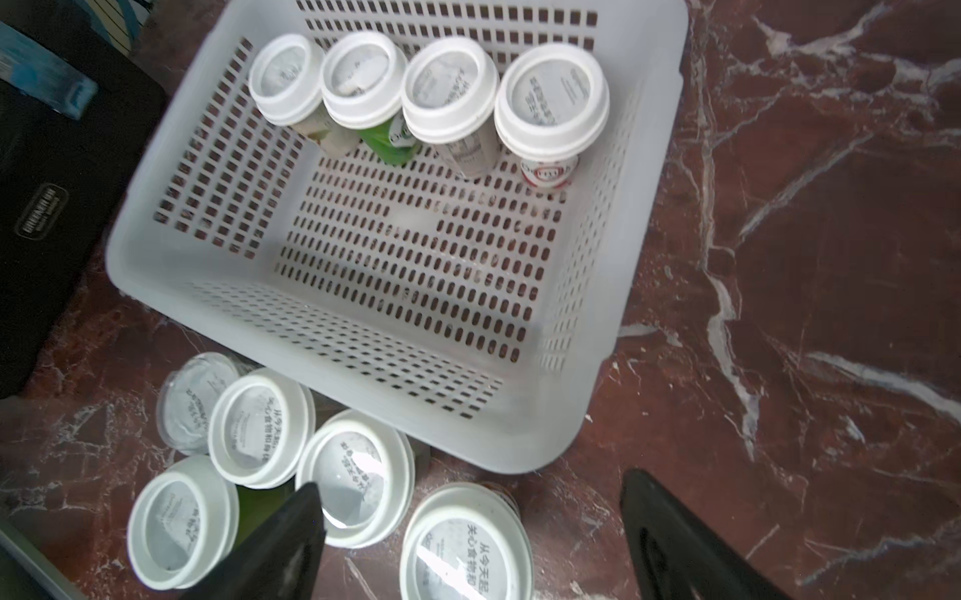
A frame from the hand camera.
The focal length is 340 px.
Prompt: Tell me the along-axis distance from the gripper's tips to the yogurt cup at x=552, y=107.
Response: 18.6 cm

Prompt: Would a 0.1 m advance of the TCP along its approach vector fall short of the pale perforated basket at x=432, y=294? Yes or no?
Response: yes

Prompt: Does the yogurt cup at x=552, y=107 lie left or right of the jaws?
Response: right

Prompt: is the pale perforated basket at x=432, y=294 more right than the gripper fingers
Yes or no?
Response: no

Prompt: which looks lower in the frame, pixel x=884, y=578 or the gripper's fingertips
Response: pixel x=884, y=578

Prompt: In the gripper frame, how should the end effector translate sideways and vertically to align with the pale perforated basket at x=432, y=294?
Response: 3.6 cm left, then 4.0 cm down

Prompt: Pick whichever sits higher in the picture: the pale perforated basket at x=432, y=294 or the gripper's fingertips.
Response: the pale perforated basket at x=432, y=294

